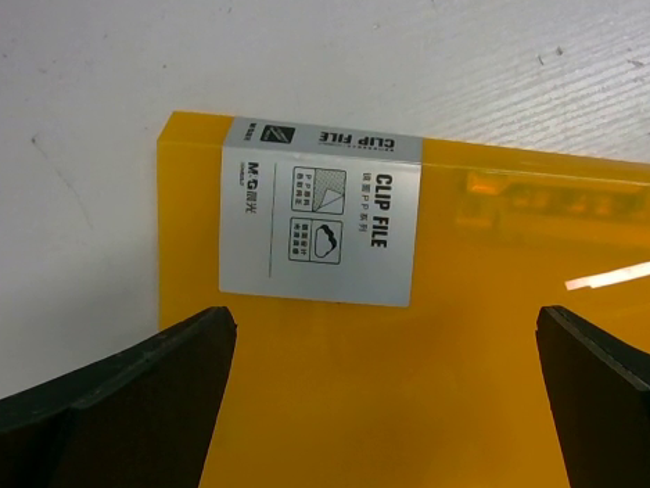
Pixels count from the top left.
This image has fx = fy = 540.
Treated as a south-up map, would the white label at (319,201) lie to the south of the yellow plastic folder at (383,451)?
yes

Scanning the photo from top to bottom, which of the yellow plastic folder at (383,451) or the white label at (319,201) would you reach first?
the white label

